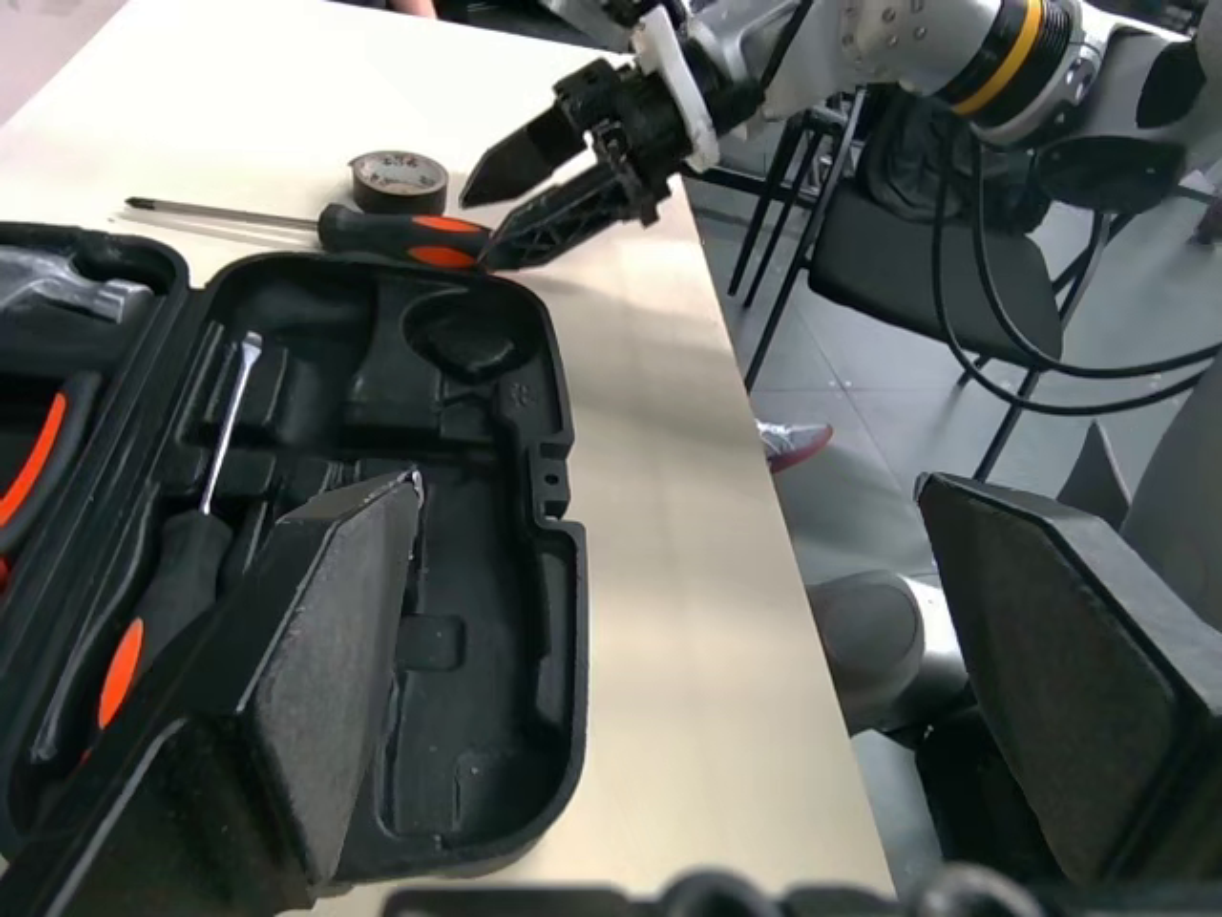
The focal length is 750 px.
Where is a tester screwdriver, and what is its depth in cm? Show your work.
Location: (405, 237)
Opposite edges: (131, 207), (484, 246)
Size in the image = √((484 − 131)² + (246 − 207)²) = 355 px
Actual size ≈ 15.7 cm
Depth = focal length × actual size ÷ size in the image = 750 × 15.7 ÷ 355 = 33.2 cm
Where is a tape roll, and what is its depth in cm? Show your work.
Location: (392, 180)
Opposite edges: (351, 181), (447, 184)
Size in the image = √((447 − 351)² + (184 − 181)²) = 96 px
Actual size ≈ 4.8 cm
Depth = focal length × actual size ÷ size in the image = 750 × 4.8 ÷ 96 = 37.5 cm
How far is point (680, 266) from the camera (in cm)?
41.6
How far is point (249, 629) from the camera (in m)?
0.063
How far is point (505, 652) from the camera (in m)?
0.224
